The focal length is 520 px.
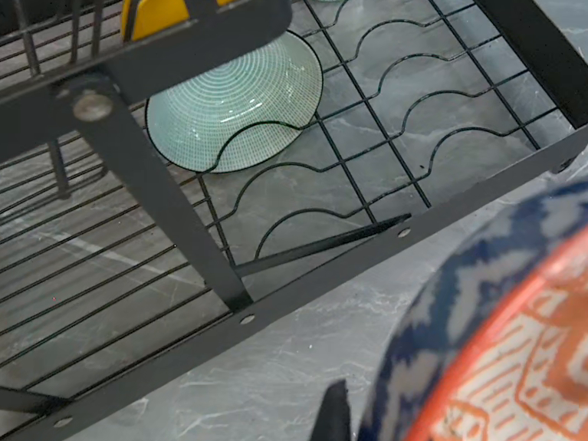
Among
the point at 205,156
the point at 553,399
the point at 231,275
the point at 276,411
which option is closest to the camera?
the point at 553,399

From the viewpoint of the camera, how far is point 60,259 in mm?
381

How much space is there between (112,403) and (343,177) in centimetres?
18.4

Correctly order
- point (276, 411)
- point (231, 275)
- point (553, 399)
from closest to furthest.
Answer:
point (553, 399) < point (231, 275) < point (276, 411)

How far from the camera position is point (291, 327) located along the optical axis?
1.139 ft

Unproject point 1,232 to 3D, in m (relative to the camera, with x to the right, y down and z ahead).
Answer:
(-0.194, 0.003, 0.392)

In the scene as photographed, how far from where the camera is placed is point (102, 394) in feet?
0.961

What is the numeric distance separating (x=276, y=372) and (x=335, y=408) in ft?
0.846

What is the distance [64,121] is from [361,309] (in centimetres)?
25.0

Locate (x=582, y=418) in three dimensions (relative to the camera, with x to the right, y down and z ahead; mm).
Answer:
(67, 42, 120)

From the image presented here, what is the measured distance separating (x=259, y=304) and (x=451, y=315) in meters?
0.219

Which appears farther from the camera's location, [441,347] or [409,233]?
[409,233]

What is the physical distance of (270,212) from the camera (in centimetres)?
37.2

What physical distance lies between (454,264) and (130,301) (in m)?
0.311

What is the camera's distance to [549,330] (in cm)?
11.2

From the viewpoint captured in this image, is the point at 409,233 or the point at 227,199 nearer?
the point at 409,233

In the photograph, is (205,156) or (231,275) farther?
(205,156)

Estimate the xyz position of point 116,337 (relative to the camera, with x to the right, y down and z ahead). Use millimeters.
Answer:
(-105, 63, 354)

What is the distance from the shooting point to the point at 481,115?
375 millimetres

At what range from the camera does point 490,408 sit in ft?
0.379

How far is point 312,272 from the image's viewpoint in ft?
0.943

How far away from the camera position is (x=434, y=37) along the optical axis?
39.9 centimetres

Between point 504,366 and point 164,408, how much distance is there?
0.267m
